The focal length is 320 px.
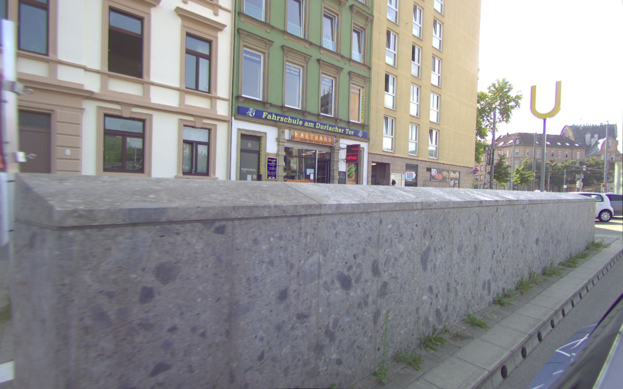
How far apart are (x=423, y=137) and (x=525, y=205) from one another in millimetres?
20165

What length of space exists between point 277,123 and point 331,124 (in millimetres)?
3551

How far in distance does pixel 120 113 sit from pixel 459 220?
1153 cm

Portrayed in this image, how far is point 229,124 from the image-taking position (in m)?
13.6

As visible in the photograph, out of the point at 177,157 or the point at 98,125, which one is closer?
the point at 98,125

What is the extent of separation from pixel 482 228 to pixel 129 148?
11.5 m

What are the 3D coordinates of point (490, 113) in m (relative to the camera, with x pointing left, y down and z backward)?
(-24.53, -9.93, -43.22)

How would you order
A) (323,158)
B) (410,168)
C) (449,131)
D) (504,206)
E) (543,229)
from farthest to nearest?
(449,131) → (410,168) → (323,158) → (543,229) → (504,206)

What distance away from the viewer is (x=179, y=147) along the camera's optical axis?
40.7 ft

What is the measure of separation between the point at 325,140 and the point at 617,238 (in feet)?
38.9

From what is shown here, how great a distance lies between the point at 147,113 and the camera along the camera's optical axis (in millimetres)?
11601

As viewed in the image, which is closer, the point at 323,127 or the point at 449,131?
the point at 323,127

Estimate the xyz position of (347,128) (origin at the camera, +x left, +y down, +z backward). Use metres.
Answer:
(-2.30, -3.43, -18.31)

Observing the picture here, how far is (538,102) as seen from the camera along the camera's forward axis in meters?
9.72

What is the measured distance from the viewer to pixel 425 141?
2387 cm

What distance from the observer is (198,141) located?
1303 centimetres

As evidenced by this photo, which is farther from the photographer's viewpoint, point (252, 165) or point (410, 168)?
point (410, 168)

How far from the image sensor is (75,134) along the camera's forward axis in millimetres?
10114

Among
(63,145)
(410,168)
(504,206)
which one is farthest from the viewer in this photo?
(410,168)

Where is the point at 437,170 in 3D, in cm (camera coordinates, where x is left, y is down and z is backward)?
(-1022, -149, -2534)

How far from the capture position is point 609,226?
43.0 feet

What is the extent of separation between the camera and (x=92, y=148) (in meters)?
10.6

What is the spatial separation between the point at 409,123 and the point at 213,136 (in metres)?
14.4
